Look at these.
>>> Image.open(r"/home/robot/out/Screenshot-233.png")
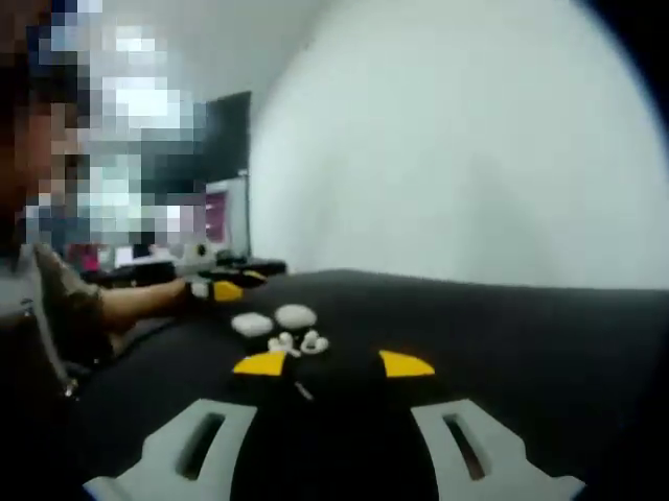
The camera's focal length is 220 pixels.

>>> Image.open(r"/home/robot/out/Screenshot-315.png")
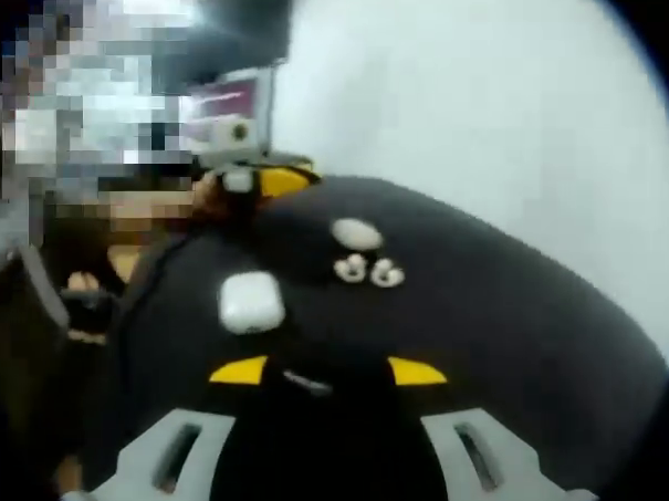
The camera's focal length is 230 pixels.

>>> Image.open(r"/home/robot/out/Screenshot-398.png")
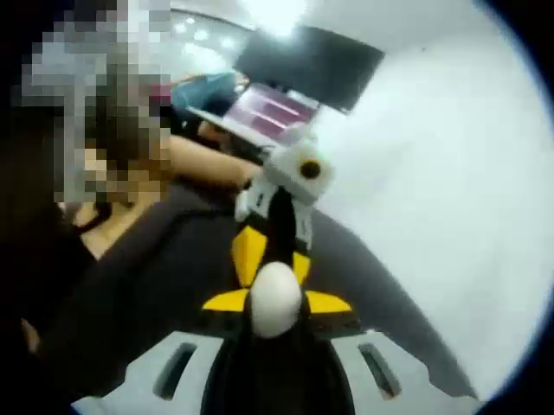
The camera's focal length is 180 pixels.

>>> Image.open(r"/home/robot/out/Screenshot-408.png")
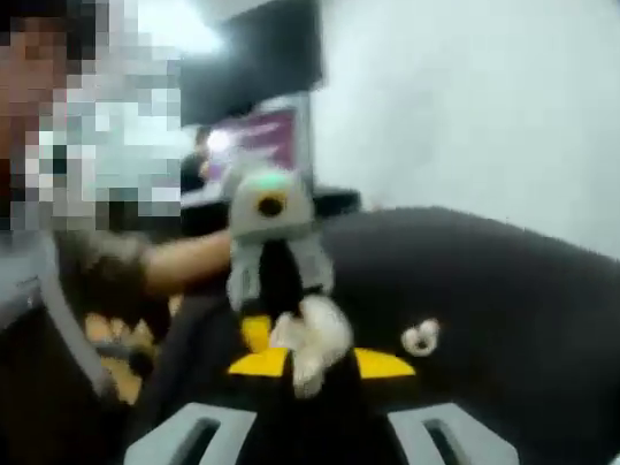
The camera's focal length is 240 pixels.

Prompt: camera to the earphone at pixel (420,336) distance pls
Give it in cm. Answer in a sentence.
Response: Looking through the camera, the earphone at pixel (420,336) is about 16.5 centimetres away.

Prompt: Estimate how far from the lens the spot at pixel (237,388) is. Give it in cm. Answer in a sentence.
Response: Relative to the camera, the spot at pixel (237,388) sits at a depth of 6.9 centimetres.

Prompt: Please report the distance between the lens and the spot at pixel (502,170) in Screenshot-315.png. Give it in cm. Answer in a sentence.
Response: Along the camera's viewing axis, the spot at pixel (502,170) in Screenshot-315.png is 42.9 centimetres out.

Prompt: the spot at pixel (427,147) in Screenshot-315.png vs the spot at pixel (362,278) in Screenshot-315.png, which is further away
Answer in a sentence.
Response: In terms of distance to the camera, between the spot at pixel (427,147) in Screenshot-315.png and the spot at pixel (362,278) in Screenshot-315.png the larger belongs to the spot at pixel (427,147) in Screenshot-315.png.

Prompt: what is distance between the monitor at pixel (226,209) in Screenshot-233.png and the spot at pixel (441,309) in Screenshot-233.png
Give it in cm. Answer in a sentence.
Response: The distance from the monitor at pixel (226,209) in Screenshot-233.png to the spot at pixel (441,309) in Screenshot-233.png is 77.0 centimetres.

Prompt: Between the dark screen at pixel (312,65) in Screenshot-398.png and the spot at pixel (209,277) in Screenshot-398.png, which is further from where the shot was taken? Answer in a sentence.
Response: Of the spot at pixel (209,277) in Screenshot-398.png and the dark screen at pixel (312,65) in Screenshot-398.png, the more distant from the viewpoint is the dark screen at pixel (312,65) in Screenshot-398.png.

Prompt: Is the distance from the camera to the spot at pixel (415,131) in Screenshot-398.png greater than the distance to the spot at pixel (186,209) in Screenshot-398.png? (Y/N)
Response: Y

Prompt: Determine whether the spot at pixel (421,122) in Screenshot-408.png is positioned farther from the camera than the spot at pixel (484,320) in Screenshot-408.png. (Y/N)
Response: Y

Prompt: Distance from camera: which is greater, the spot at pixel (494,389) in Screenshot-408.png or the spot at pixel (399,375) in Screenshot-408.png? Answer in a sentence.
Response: For the spot at pixel (494,389) in Screenshot-408.png versus the spot at pixel (399,375) in Screenshot-408.png, the deeper object is the spot at pixel (494,389) in Screenshot-408.png.

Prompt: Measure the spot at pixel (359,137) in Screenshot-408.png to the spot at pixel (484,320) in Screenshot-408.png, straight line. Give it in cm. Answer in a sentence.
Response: The vector from the spot at pixel (359,137) in Screenshot-408.png to the spot at pixel (484,320) in Screenshot-408.png has a length of 122.2 centimetres.

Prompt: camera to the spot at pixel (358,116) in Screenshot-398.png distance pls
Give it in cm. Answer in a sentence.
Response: From the lens, the spot at pixel (358,116) in Screenshot-398.png is about 120.4 centimetres away.

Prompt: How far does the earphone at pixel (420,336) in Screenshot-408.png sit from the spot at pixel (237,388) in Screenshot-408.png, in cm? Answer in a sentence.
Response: A straight line from the spot at pixel (237,388) in Screenshot-408.png to the earphone at pixel (420,336) in Screenshot-408.png would be 15.0 centimetres long.

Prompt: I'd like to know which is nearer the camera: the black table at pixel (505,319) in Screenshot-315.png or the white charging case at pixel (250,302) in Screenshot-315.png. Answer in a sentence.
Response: Looking at the black table at pixel (505,319) in Screenshot-315.png and the white charging case at pixel (250,302) in Screenshot-315.png, what sits nearer the lens is the white charging case.

